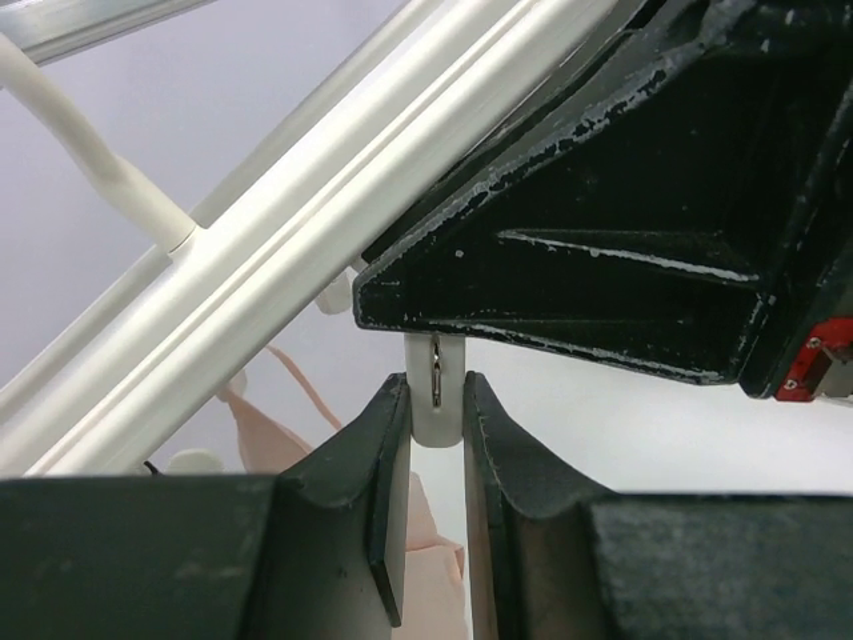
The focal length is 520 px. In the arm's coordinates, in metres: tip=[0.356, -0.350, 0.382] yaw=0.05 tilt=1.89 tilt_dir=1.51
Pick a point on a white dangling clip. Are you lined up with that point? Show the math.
White dangling clip: pixel (436, 403)
Where the gripper would land if lowered straight down: (436, 387)
Gap right in the image ≈ 0.001 m
Gap up in the image ≈ -0.012 m
Image right, in the arm's axes = (cos(yaw), sin(yaw)) = (cos(0.05), sin(0.05)) = (0.999, 0.050)
Image up, in the arm's axes = (-sin(yaw), cos(yaw)) = (-0.050, 0.999)
Move = gap right × image right + gap up × image up = 0.001 × (0.999, 0.050) + (-0.012) × (-0.050, 0.999) = (0.002, -0.012) m
New position = tip + move = (0.356, -0.350) + (0.002, -0.012) = (0.358, -0.362) m
Length of the move = √(0.002² + (-0.012)²) = 0.012 m
Lined up (within 0.02 m)? 0.012 < 0.02, so yes
